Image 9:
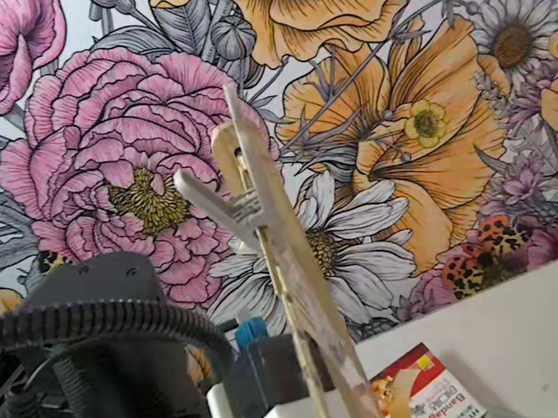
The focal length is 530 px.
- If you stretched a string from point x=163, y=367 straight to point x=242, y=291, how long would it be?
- 0.507 m
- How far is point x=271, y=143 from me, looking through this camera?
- 0.682 m
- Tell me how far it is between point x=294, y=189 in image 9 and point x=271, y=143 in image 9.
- 0.067 m
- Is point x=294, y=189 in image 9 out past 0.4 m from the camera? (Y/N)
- Y
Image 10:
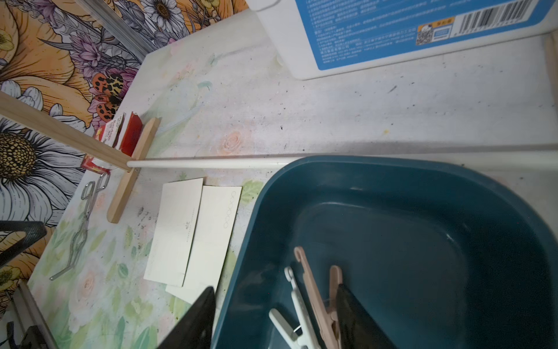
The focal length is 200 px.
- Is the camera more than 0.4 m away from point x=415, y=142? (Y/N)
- N
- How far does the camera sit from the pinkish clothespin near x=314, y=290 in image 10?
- 0.161 m
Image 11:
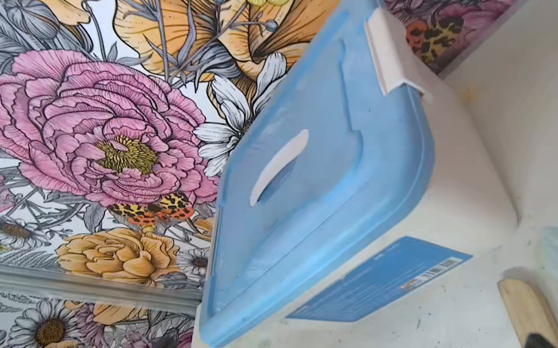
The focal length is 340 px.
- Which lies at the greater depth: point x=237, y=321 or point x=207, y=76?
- point x=207, y=76
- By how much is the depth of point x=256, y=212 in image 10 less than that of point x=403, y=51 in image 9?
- 0.470 m
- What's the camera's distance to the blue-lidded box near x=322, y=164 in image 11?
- 0.282 m
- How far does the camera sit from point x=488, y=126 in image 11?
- 0.343 m
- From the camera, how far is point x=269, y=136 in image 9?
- 0.676 m
